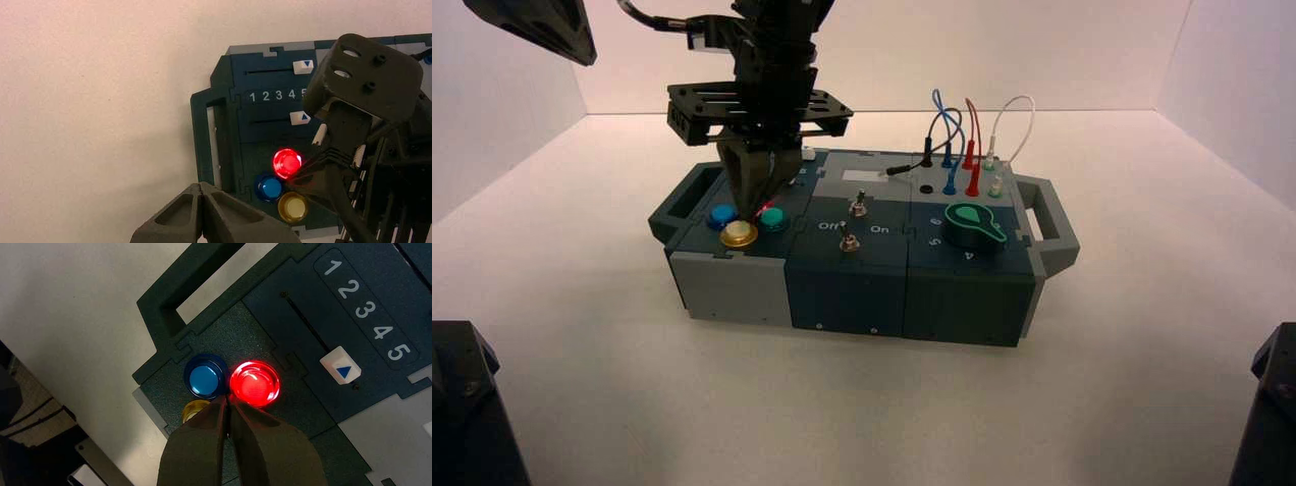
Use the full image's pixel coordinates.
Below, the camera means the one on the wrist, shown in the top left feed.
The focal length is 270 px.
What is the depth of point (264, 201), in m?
0.28
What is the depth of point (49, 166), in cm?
35.7
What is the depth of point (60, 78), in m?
0.37
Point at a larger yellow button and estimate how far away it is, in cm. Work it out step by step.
Location: (293, 207)
Edge pixels: (293, 191), (293, 223)
Span in the image = 223 - 191 = 32 px
Real span: about 3.3 cm
Distance from the camera = focal length * real span / span in the image = 270 * 3.3 / 32 = 27.8 cm
